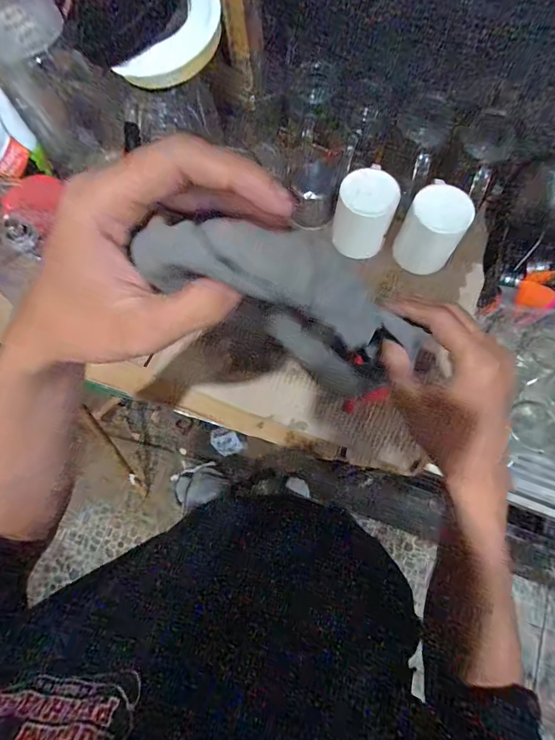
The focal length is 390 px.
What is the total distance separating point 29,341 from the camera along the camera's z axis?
203mm

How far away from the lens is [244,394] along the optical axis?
511 millimetres

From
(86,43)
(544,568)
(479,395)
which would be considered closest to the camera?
(479,395)

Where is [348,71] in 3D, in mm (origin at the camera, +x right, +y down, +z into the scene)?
(90, -376, 491)

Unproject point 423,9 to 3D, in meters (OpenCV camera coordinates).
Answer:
(0.170, -0.421, 0.453)

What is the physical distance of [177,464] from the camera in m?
0.495

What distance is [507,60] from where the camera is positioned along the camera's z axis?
45.1cm

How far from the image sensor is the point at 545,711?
121.6 centimetres

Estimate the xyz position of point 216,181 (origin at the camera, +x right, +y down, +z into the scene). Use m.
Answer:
(-0.025, -0.076, 0.156)

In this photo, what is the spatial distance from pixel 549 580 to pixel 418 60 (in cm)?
144.5

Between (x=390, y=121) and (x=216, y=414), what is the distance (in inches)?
17.63

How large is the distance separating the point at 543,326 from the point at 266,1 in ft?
1.943

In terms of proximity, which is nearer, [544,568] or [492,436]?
[492,436]

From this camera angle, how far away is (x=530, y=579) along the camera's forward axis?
48.82 inches

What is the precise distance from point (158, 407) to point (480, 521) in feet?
1.222

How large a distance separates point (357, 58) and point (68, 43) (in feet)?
1.125

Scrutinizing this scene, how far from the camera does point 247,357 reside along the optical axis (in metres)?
0.504

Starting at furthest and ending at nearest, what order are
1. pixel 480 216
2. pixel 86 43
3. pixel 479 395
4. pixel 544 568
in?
pixel 544 568 > pixel 480 216 > pixel 86 43 > pixel 479 395

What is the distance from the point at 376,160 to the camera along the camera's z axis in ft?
1.748

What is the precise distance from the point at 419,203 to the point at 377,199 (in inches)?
2.07

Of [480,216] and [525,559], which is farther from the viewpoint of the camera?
[525,559]

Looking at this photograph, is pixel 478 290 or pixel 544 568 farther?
pixel 544 568

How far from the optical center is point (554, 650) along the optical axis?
4.002ft
